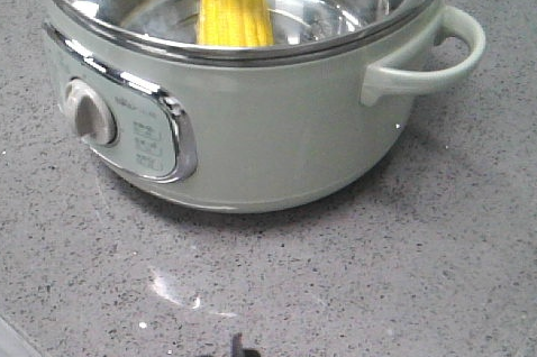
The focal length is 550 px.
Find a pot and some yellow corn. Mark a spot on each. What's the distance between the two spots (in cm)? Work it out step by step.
Pot: pixel (255, 135), depth ≈ 29.4 cm
Yellow corn: pixel (233, 17), depth ≈ 35.1 cm
Difference across the image ≈ 8.6 cm
Depth difference = 35.1 - 29.4 = 5.7 cm
Total distance = sqrt(difference across the image^2 + depth difference^2) = sqrt(8.6^2 + 5.7^2) = 10.3 cm
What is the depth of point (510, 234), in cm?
36.5
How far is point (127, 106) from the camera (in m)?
0.292
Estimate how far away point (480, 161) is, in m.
0.403
